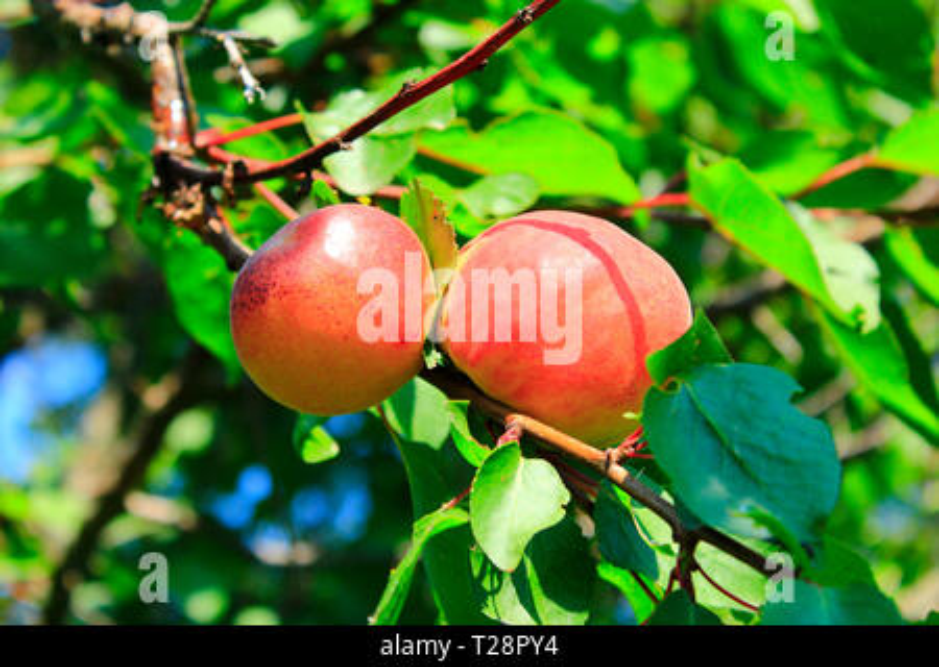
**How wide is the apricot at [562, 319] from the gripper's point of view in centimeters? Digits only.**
4.3

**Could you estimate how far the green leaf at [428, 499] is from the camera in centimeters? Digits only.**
33.3

